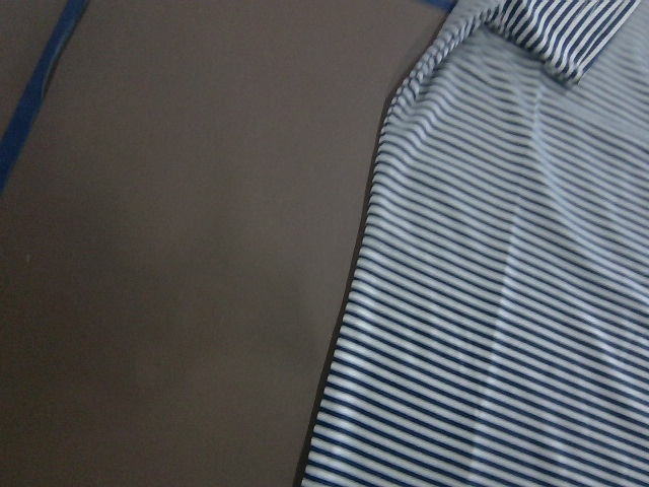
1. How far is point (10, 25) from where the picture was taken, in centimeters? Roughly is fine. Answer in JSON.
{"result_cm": 24}
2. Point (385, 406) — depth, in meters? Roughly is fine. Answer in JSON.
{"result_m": 0.24}
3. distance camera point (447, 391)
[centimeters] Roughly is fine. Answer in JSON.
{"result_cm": 25}
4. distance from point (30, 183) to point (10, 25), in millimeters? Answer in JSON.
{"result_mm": 85}
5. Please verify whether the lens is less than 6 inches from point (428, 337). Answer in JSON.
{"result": false}
